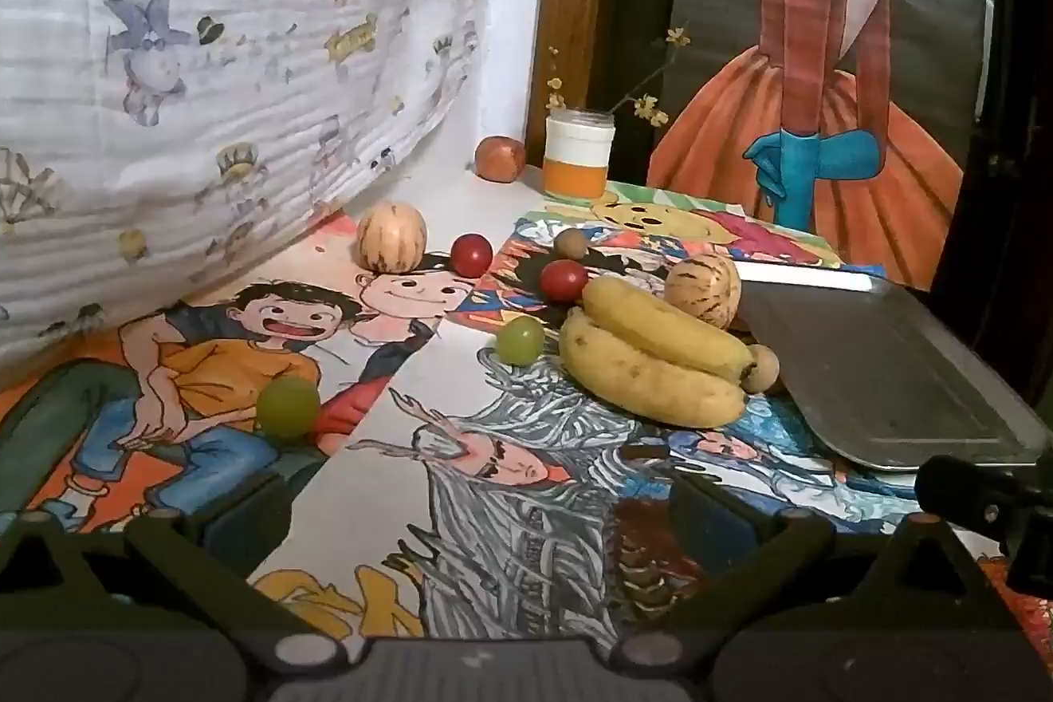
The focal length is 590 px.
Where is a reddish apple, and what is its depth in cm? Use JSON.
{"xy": [499, 155], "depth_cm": 72.8}
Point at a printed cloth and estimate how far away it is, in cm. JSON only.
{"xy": [139, 45], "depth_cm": 20.6}
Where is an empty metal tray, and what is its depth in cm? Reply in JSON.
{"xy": [887, 372], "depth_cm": 34.7}
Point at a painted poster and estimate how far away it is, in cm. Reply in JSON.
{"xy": [816, 45], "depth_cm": 79.5}
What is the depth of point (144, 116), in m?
0.223
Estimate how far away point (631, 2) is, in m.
0.858
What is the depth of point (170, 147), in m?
0.243
